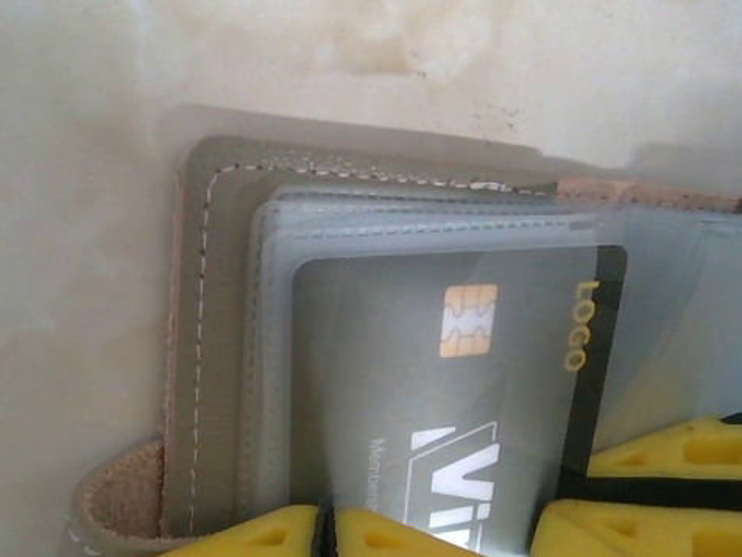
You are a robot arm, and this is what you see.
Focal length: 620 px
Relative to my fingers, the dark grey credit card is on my right.
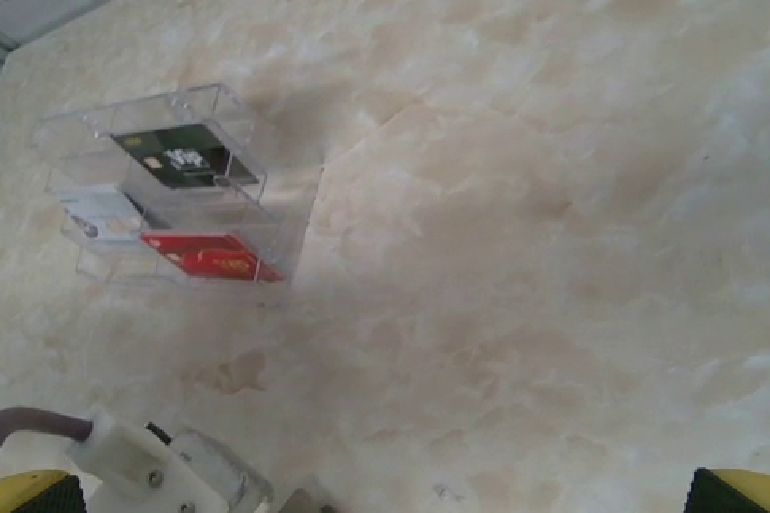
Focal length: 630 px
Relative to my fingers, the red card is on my left.
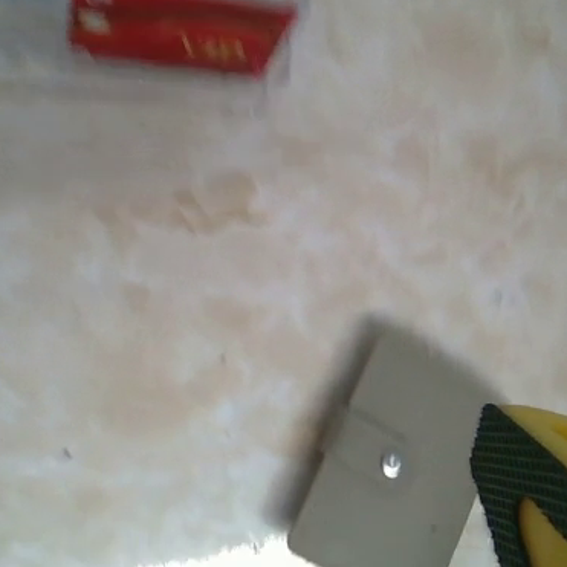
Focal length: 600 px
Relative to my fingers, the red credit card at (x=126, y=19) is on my left.
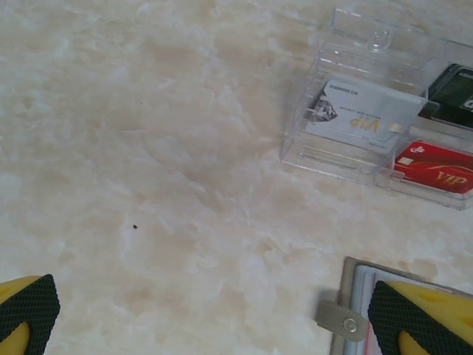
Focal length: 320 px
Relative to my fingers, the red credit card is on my right.
